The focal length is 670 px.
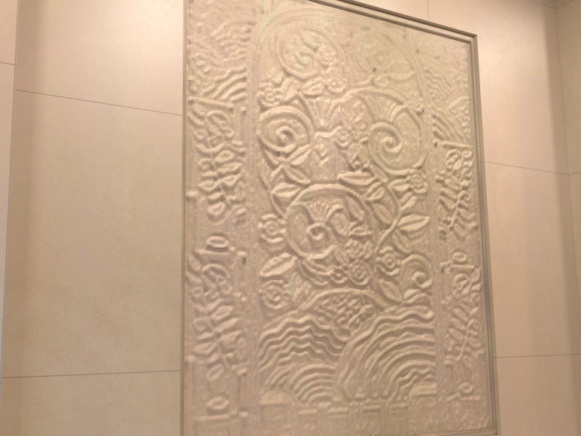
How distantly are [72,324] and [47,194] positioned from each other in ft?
0.99

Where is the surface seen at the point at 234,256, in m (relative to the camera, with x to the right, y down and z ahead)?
(-0.15, 0.10, 1.75)

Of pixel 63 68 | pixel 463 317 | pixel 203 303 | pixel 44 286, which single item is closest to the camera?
pixel 44 286

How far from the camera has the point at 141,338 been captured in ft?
5.12

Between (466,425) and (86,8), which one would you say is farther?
(466,425)

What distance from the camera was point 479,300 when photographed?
2.17 metres

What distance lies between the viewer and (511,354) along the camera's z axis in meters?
2.18

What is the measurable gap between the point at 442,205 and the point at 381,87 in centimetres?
42

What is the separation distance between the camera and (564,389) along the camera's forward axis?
2.28 metres

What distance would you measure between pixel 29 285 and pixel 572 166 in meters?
1.91

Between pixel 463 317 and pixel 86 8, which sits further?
pixel 463 317

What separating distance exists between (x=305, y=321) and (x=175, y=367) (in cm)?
40

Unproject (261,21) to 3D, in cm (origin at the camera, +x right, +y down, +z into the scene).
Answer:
(-8, -56, 190)

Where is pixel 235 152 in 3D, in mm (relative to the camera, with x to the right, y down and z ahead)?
(-149, -176, 1797)

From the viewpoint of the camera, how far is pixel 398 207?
2.06 meters

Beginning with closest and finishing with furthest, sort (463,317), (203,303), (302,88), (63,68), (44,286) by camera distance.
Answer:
(44,286) < (63,68) < (203,303) < (302,88) < (463,317)

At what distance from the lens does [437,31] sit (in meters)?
2.25

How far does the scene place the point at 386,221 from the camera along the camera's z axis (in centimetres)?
203

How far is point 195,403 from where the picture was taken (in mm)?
1632

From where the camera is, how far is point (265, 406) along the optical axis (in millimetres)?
1725

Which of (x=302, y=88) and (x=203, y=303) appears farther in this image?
(x=302, y=88)

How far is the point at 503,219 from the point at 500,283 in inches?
8.5

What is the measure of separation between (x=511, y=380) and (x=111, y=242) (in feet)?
4.47
